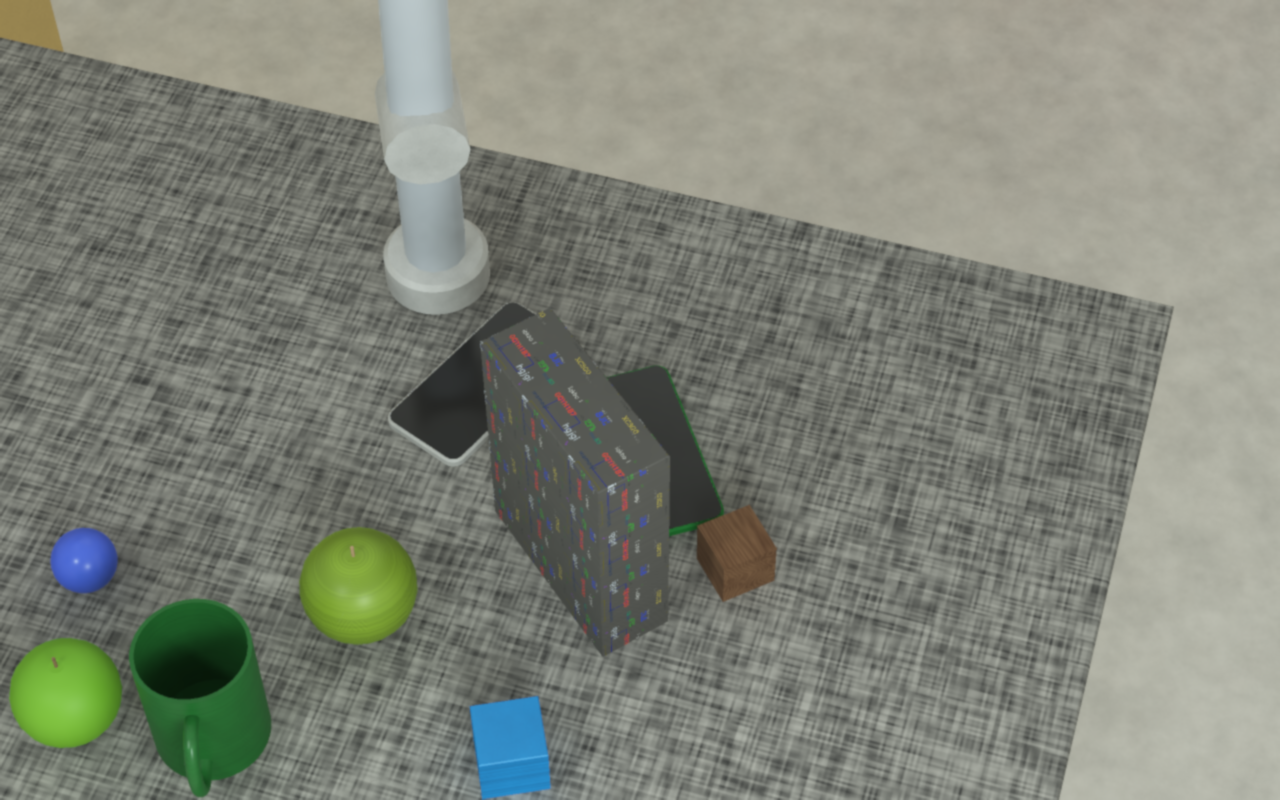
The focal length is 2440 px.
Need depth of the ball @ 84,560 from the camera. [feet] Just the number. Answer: 5.7
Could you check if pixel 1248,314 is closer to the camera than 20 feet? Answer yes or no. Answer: Yes
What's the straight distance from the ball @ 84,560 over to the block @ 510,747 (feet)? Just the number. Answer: 1.1
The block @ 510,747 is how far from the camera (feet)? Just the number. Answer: 5.4
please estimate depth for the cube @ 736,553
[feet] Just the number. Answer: 5.7
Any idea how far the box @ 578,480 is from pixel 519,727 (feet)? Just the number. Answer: 0.6
